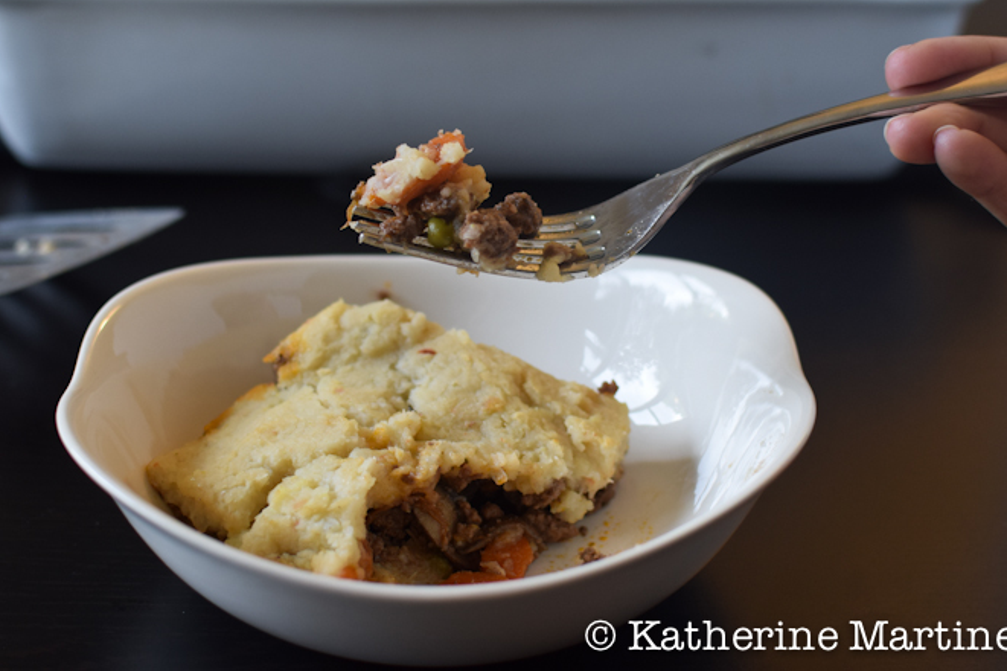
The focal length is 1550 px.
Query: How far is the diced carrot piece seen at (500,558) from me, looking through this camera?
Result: 33.1 centimeters.
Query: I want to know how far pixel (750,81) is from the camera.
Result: 49.3 centimeters.
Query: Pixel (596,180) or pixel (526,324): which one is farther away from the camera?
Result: Pixel (596,180).
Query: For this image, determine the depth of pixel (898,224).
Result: 51.0 centimeters.
